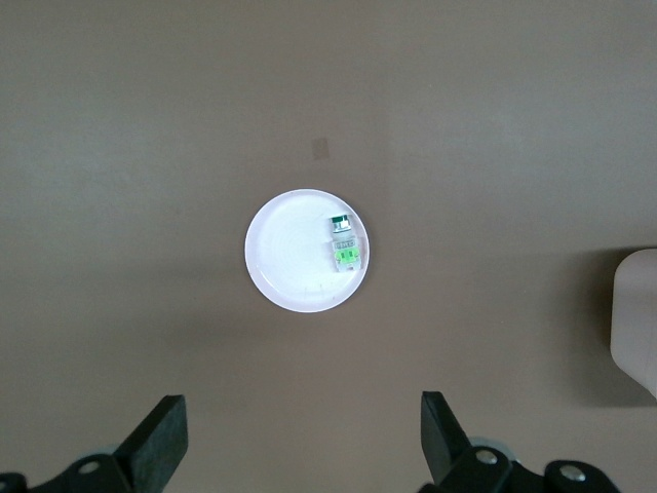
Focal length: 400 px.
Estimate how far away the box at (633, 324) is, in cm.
57.0
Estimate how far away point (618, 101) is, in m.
0.57
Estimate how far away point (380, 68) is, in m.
0.57
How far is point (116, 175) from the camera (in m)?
0.60
